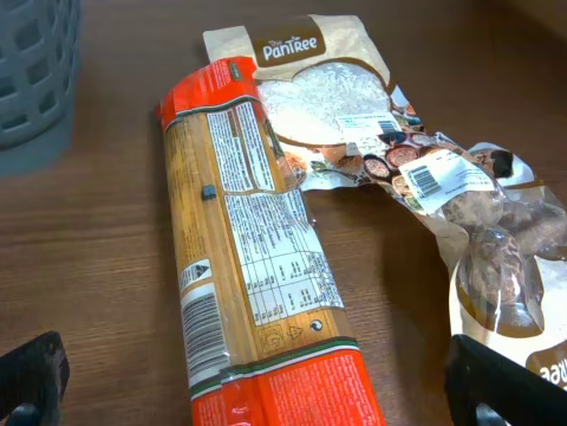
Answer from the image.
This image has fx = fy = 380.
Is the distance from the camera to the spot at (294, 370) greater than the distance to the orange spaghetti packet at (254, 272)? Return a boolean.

False

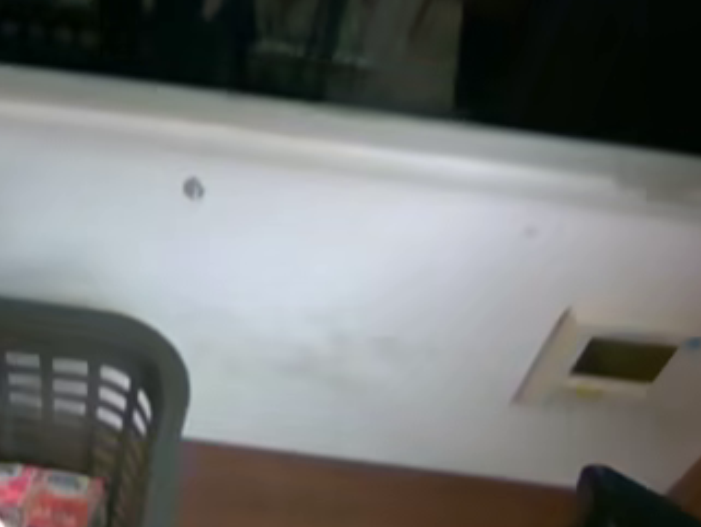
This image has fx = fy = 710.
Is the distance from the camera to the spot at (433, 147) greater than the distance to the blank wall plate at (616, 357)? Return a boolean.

False

